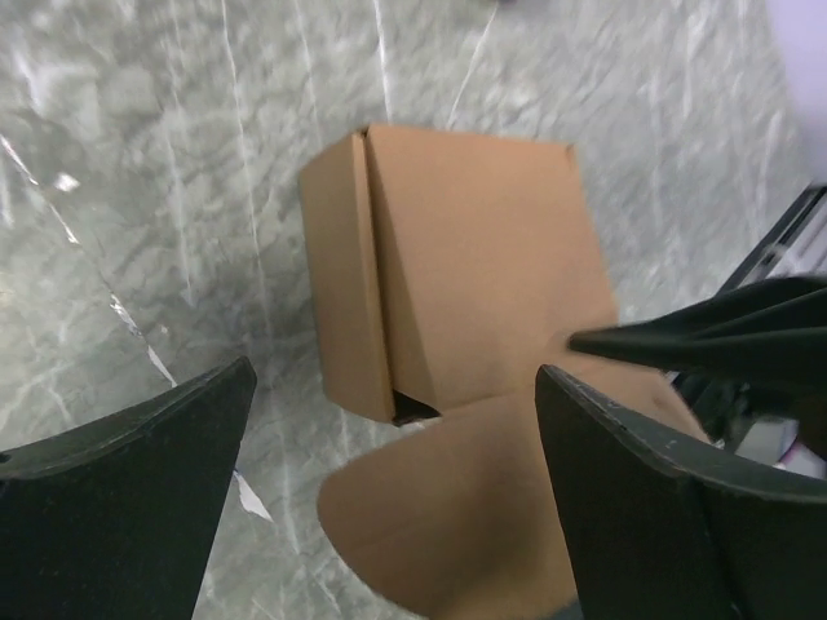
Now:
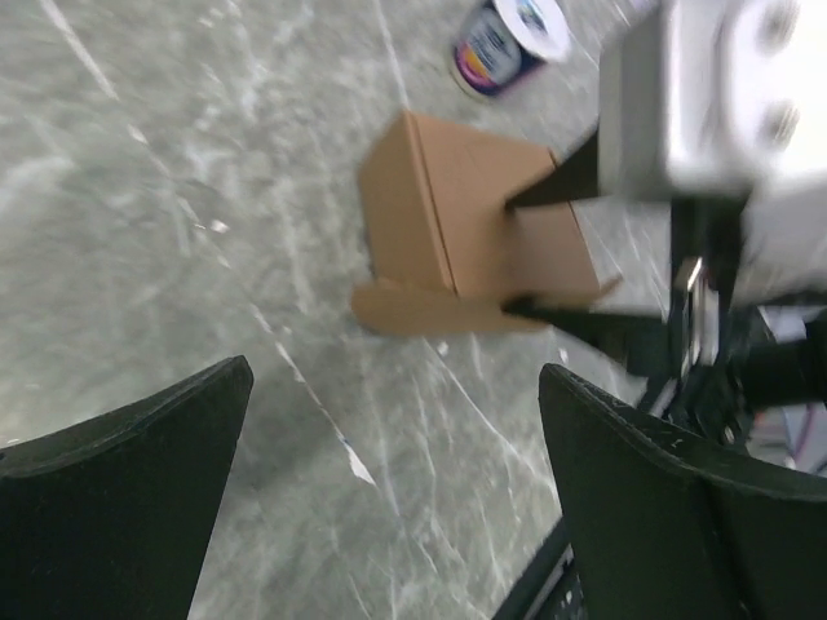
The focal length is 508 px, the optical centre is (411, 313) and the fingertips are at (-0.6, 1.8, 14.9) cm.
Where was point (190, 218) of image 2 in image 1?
[17, 170]
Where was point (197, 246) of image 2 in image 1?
[29, 212]
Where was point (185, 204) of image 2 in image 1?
[11, 148]
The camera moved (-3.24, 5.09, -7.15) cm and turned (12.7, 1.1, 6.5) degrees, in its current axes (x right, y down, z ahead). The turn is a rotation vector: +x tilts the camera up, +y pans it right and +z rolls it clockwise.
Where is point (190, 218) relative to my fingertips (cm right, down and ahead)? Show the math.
Match in image 1: (17, 170)
Lens distortion: small
Without the rotation = (17, 170) rotated by (-12.7, -1.1, -6.5) degrees = (5, 330)
Shift in x = 5 − 190 = -185 px
Pixels from centre = 5 − 411 = -406 px
Depth = (focal length × move right − pixels from centre × move ahead) / shift = (508 × (-3.24) − (-406) × (-7.15)) / (-185) = (-1645.92 − 2902.9) / (-185) = -4548.82 / (-185) = 24.6 cm
Right of the camera = (x − centre x) × depth / focal length = (190 − 411) × 24.6 / 508 = -10.7 cm
Down from the camera = (y − centre y) × depth / focal length = (218 − 313) × 24.6 / 508 = -4.6 cm
From the fingertips = (right, down, depth) − fingertips = (-10.7, -4.6, 24.6) − (-0.6, 1.8, 14.9) = (-10.1, -6.4, 9.7) cm
Would the fingertips close on that exact spot? no
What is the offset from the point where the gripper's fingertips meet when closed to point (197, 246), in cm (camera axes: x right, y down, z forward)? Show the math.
Match in image 1: (29, 212)
Lens distortion: small
Without the rotation = (29, 212) rotated by (-12.7, -1.1, -6.5) degrees = (15, 369)
Shift in x = 15 − 197 = -182 px
Pixels from centre = 15 − 411 = -396 px
Depth = (focal length × move right − pixels from centre × move ahead) / shift = (508 × (-3.24) − (-396) × (-7.15)) / (-182) = (-1645.92 − 2831.4) / (-182) = -4477.32 / (-182) = 24.6 cm
Right of the camera = (x − centre x) × depth / focal length = (197 − 411) × 24.6 / 508 = -10.4 cm
Down from the camera = (y − centre y) × depth / focal length = (246 − 313) × 24.6 / 508 = -3.2 cm
From the fingertips = (right, down, depth) − fingertips = (-10.4, -3.2, 24.6) − (-0.6, 1.8, 14.9) = (-9.8, -5.0, 9.7) cm
Would the fingertips close on that exact spot? no
